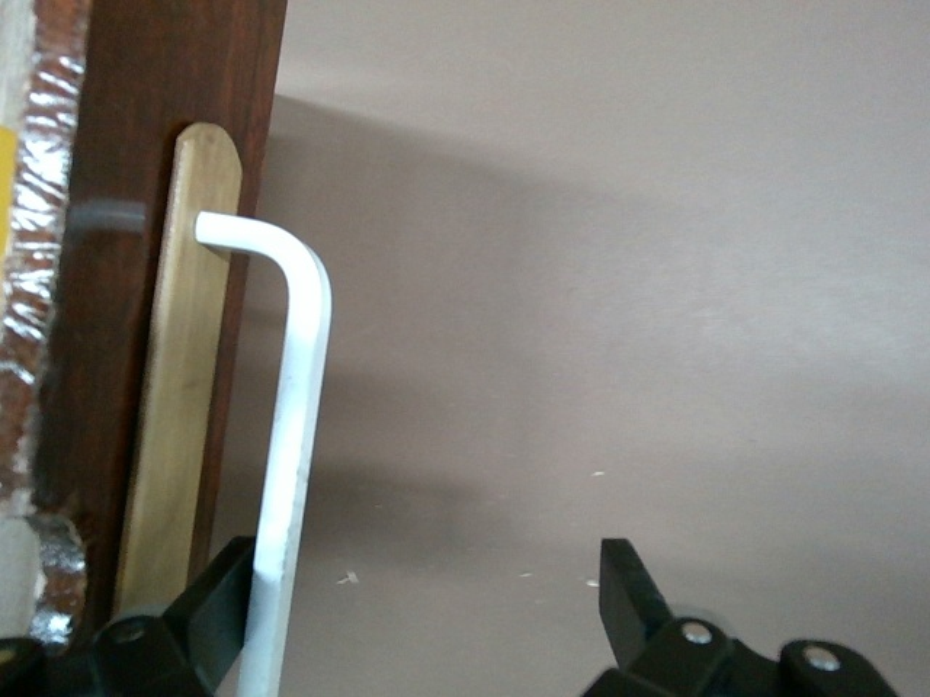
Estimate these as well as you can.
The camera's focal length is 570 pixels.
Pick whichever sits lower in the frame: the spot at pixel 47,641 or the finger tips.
The spot at pixel 47,641
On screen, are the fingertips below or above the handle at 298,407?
Below
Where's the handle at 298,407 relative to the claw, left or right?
Left
